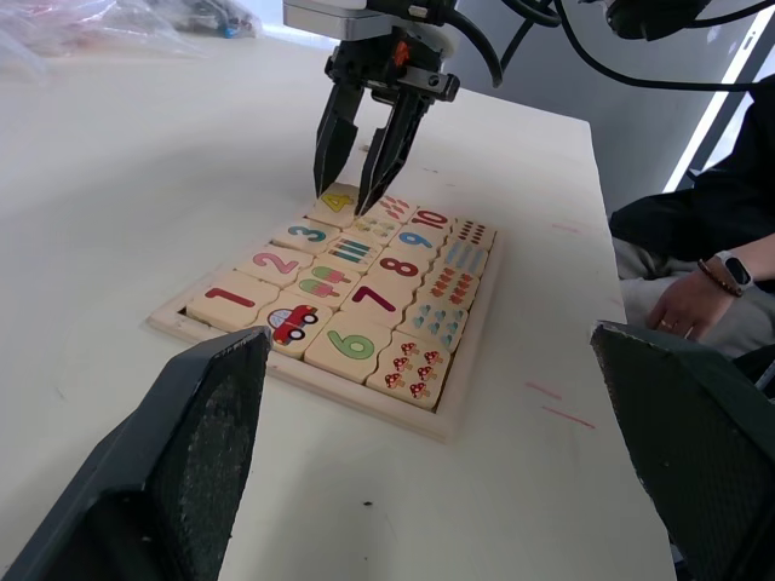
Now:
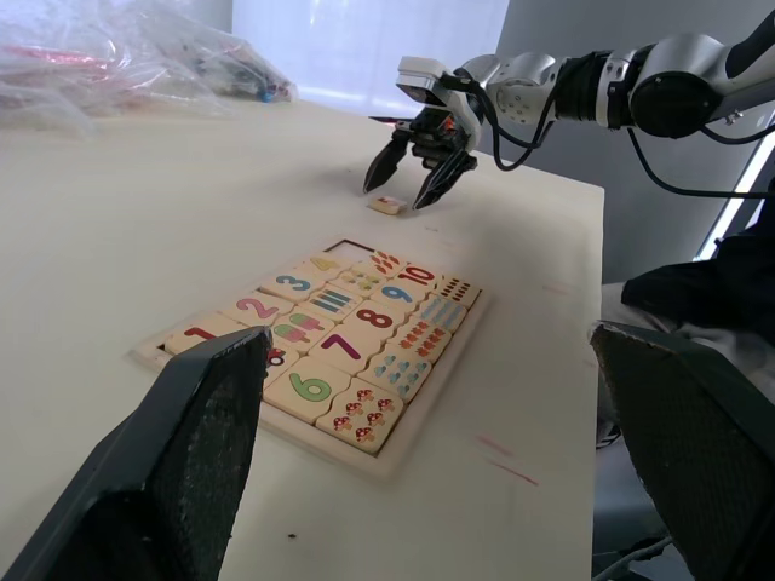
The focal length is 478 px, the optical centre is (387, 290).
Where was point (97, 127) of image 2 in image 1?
[48, 69]
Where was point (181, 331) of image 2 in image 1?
[200, 293]
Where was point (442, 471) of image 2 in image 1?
[501, 421]
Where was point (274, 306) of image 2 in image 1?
[293, 260]
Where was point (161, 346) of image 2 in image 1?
[182, 311]
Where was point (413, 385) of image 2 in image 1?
[455, 334]
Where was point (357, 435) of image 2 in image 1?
[412, 391]
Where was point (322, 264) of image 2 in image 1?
[332, 212]
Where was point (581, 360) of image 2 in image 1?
[606, 298]
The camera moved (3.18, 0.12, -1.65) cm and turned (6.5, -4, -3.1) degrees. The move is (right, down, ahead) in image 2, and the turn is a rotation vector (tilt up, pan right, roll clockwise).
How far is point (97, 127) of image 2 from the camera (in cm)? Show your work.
In image 1: (48, 69)
Lens distortion: small
With the camera's turn undone = (48, 69) rotated by (-6.5, 4, 3.1) degrees = (119, 124)
Disparity in x = 119 - 97 = 22 px
Pixels from centre = 119 - 387 = -268 px
Depth = (focal length * move right - pixels from centre * move ahead) / disparity = (478 * 3.18 - (-268) * (-1.65)) / 22 = (1520.04 - 442.2) / 22 = 1077.84 / 22 = 49.0 cm
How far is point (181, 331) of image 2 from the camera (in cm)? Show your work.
In image 1: (200, 293)
Lens distortion: small
With the camera's turn undone = (200, 293) rotated by (-6.5, 4, 3.1) degrees = (235, 338)
Disparity in x = 235 - 181 = 54 px
Pixels from centre = 235 - 387 = -152 px
Depth = (focal length * move right - pixels from centre * move ahead) / disparity = (478 * 3.18 - (-152) * (-1.65)) / 54 = (1520.04 - 250.8) / 54 = 1269.24 / 54 = 23.5 cm
